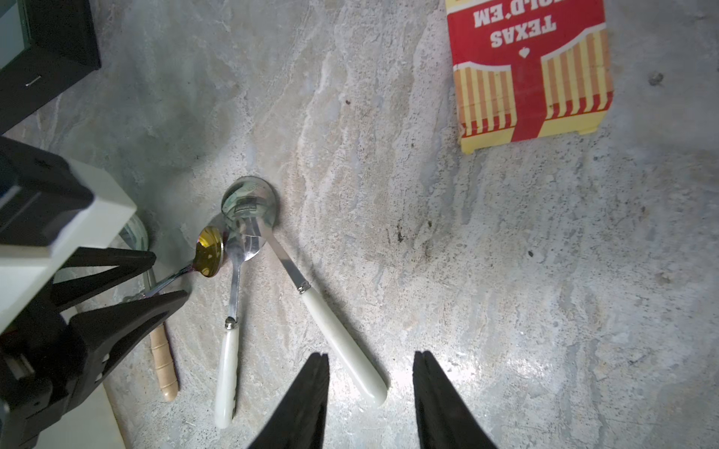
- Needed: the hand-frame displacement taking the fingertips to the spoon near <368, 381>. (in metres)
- Looks like 0.001 m right, 0.065 m down and 0.037 m forward.
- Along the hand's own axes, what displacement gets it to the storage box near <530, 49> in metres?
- Shift 0.076 m right, 0.103 m up and 0.076 m forward.
